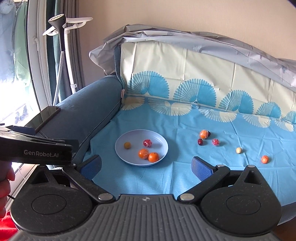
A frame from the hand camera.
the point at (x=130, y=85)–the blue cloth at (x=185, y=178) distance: 64 cm
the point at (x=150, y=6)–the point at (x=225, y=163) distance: 106 cm
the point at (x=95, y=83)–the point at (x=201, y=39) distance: 67 cm
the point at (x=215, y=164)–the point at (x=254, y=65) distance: 69 cm
